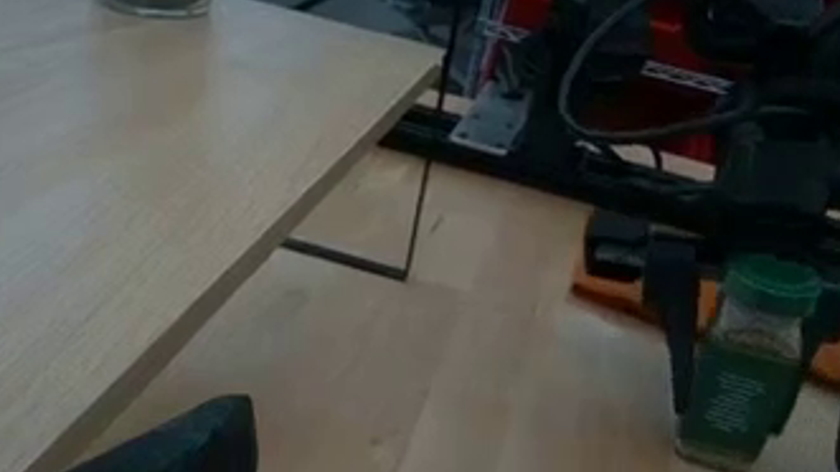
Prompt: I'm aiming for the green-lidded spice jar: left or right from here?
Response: Right

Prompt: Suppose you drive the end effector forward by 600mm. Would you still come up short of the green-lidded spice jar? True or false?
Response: False

